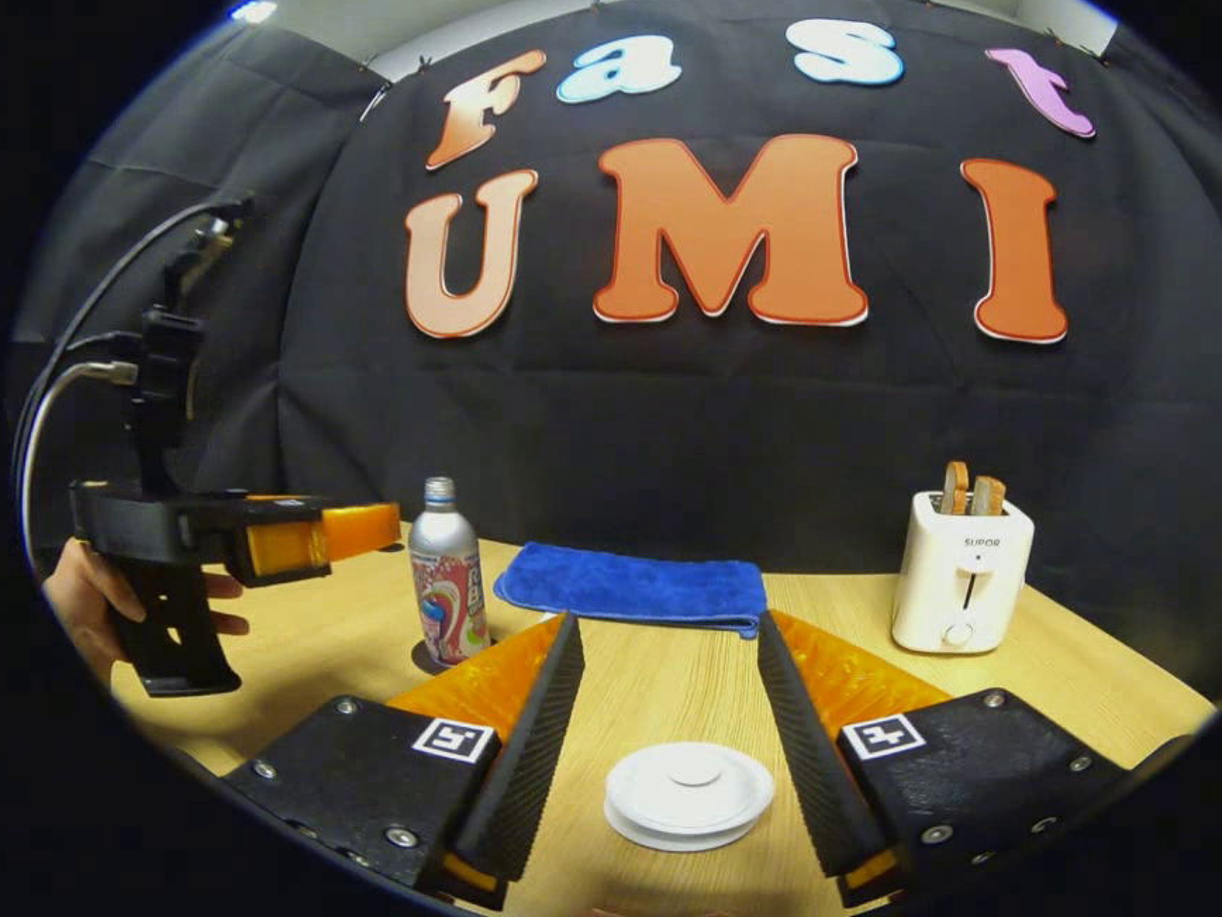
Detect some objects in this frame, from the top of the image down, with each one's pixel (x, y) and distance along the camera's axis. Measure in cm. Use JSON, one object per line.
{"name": "orange letter", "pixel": [790, 197], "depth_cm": 51.6}
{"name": "orange letter", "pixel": [438, 313], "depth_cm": 67.7}
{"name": "metal bottle", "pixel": [442, 545], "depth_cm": 32.0}
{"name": "white toaster", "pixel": [962, 576], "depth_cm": 32.0}
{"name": "blue towel", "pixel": [718, 595], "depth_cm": 50.9}

